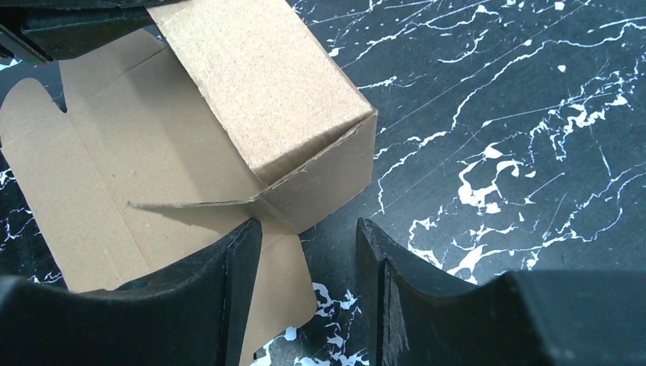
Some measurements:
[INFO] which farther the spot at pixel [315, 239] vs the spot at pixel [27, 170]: spot at pixel [27, 170]
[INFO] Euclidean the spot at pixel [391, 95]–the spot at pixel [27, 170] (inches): 10
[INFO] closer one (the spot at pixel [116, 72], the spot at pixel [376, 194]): spot at pixel [376, 194]
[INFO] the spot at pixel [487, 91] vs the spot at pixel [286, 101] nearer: spot at pixel [286, 101]
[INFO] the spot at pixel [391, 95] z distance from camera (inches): 9
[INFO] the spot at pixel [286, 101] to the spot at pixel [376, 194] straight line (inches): 4
